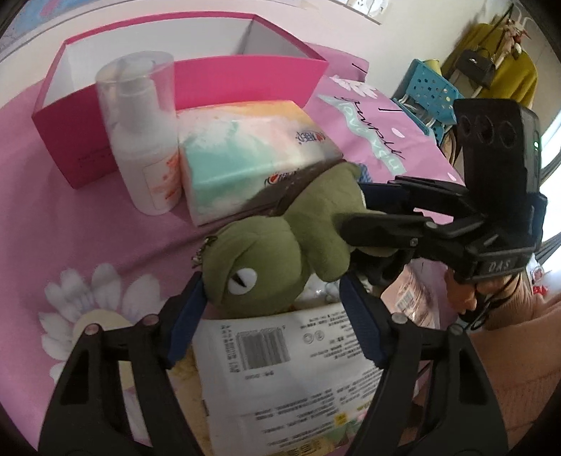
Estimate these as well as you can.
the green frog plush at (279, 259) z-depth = 4.1 in
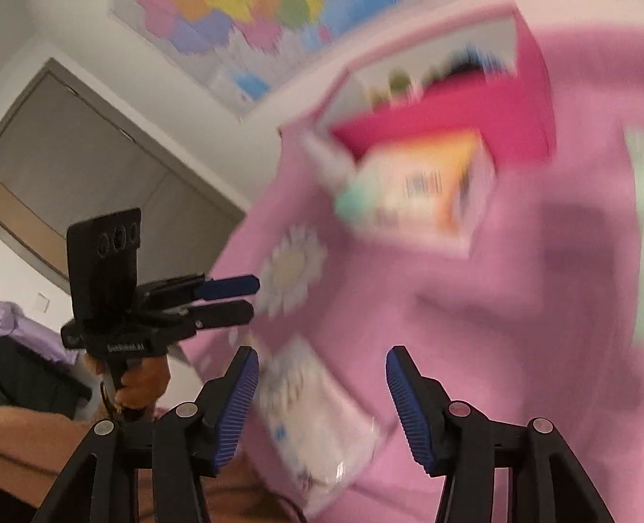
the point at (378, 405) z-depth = 7.2 in
